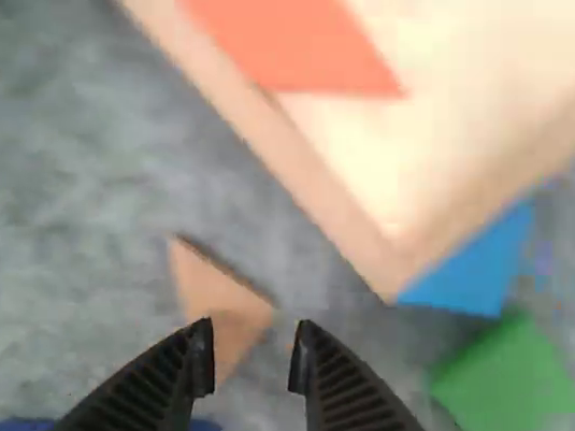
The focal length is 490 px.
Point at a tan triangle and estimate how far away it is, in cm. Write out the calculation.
Position in the image: (216, 301)
Edges: (185, 316), (250, 285)
Apparent size = √((250 − 185)² + (316 − 285)²) = 72 px
Physical size ≈ 1.9 cm
Distance from the camera = focal length × physical size / apparent size = 490 × 1.9 / 72 = 12.9 cm
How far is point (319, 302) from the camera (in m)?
0.136
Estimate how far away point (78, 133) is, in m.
0.116
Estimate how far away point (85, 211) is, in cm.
12.2
